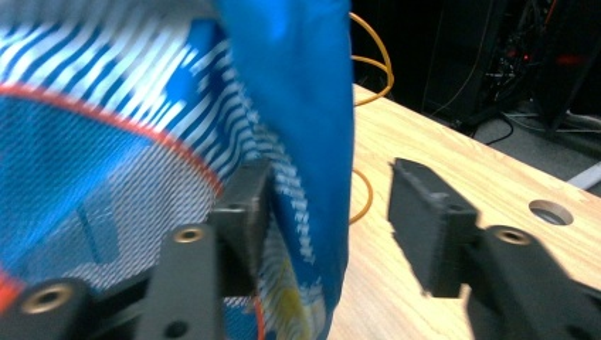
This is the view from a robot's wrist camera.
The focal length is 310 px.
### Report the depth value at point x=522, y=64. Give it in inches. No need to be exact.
67 inches

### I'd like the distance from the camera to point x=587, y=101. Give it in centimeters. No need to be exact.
164 centimeters

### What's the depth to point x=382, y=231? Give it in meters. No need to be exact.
0.40 meters

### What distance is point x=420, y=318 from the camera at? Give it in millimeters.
311 millimeters

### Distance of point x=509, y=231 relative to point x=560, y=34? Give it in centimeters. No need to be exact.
205 centimeters

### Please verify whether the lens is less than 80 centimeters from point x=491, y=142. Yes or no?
no

